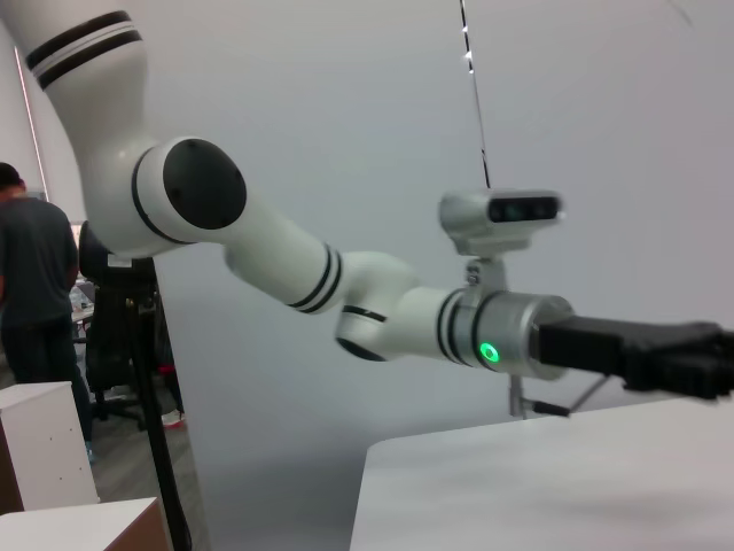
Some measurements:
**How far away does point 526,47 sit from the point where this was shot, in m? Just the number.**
0.83

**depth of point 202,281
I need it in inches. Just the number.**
35

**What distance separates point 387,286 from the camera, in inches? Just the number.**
24

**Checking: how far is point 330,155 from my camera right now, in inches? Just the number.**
34

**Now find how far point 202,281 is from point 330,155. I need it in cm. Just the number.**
23

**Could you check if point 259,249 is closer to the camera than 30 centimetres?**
no

